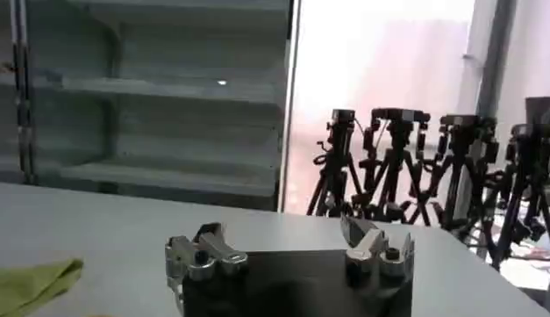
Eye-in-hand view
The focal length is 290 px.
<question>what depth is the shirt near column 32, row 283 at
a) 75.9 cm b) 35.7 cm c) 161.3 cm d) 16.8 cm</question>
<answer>b</answer>
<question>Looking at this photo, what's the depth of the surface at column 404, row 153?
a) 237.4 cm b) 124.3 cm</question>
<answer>b</answer>
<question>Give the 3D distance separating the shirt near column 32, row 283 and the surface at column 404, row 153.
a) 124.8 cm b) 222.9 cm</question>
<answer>a</answer>
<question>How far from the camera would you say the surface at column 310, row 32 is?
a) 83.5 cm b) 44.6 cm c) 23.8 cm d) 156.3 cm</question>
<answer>d</answer>
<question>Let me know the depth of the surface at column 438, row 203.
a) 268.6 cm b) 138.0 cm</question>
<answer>b</answer>
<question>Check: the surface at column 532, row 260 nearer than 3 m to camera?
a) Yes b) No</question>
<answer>a</answer>
